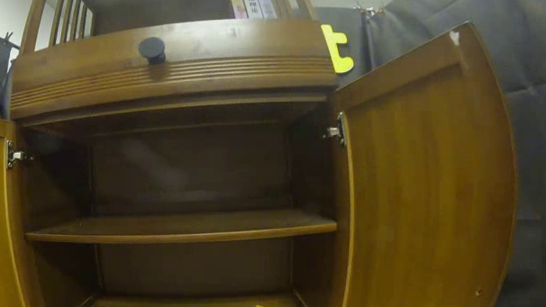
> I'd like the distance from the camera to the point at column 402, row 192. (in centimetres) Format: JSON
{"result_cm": 32.0}
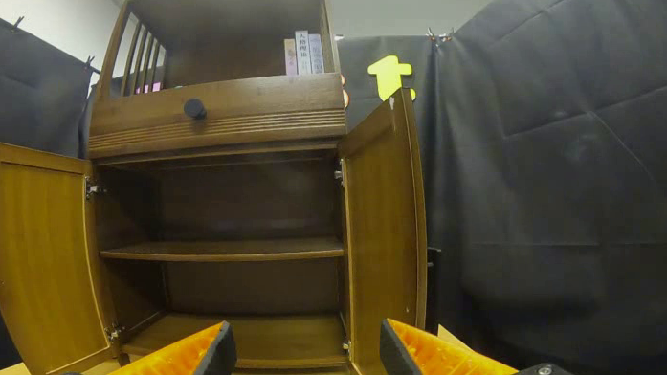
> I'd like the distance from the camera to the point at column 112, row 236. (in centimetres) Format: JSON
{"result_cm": 60.0}
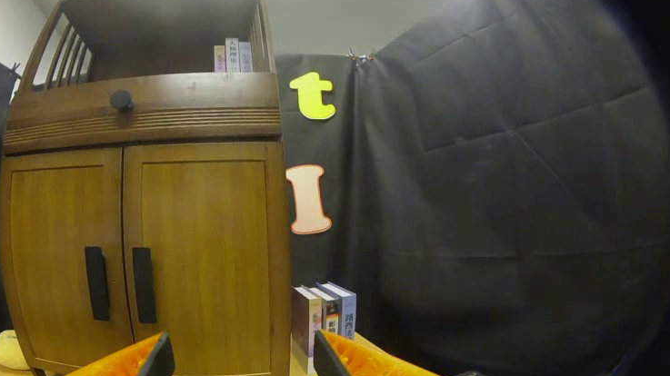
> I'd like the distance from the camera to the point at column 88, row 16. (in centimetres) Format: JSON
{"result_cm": 49.5}
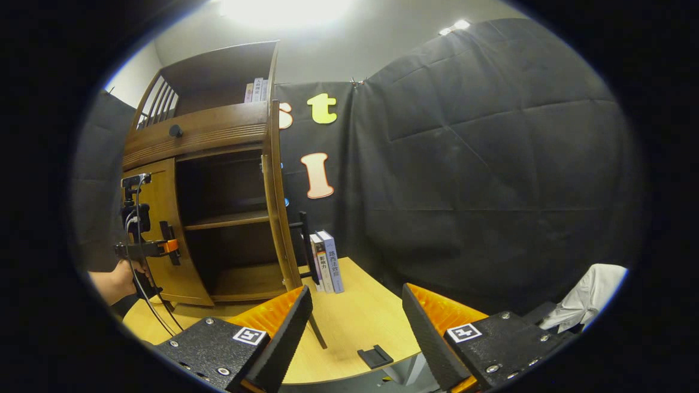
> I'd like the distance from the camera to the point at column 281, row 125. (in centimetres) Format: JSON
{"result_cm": 121.1}
